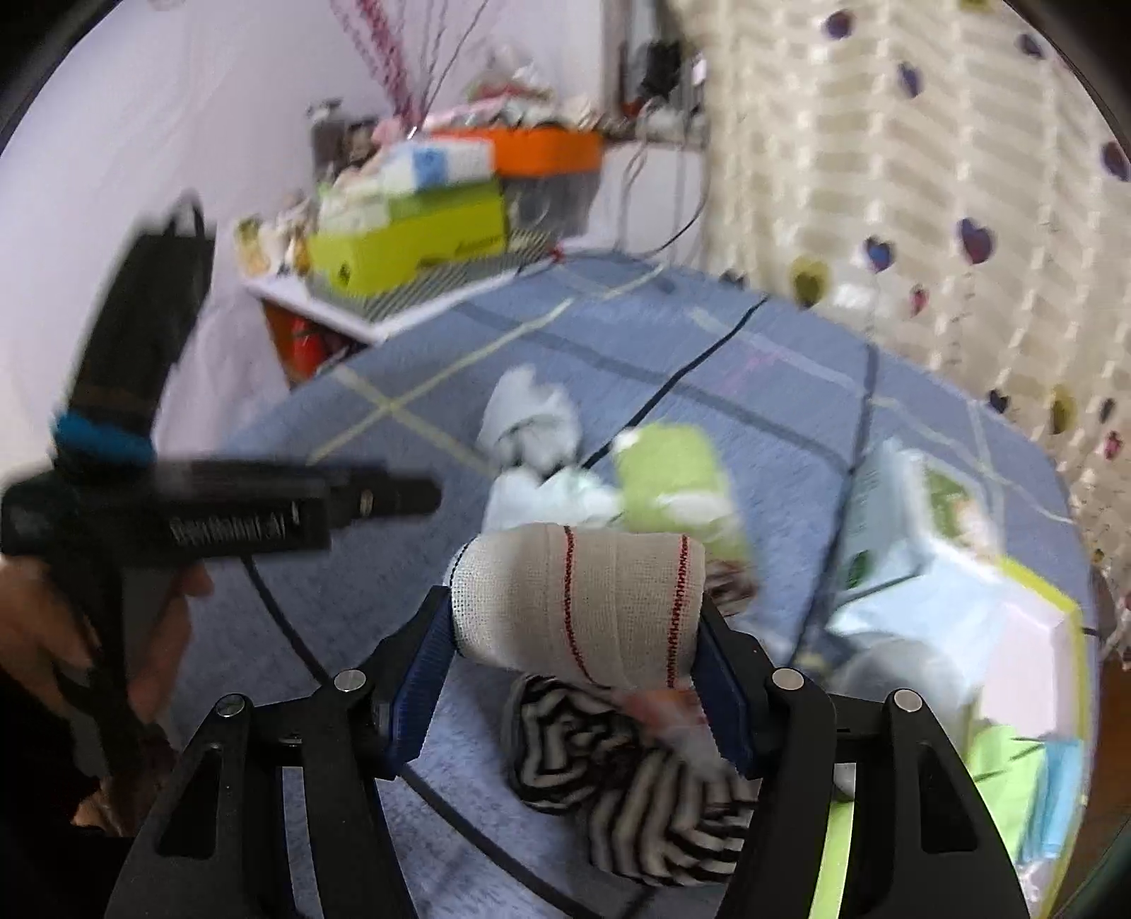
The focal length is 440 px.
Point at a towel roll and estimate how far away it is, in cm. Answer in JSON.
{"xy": [587, 607], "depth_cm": 10.3}
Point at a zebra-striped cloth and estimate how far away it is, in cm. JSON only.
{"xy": [657, 824], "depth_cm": 11.2}
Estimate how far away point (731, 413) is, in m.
0.321
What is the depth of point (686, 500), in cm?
19.4
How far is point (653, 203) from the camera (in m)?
0.638
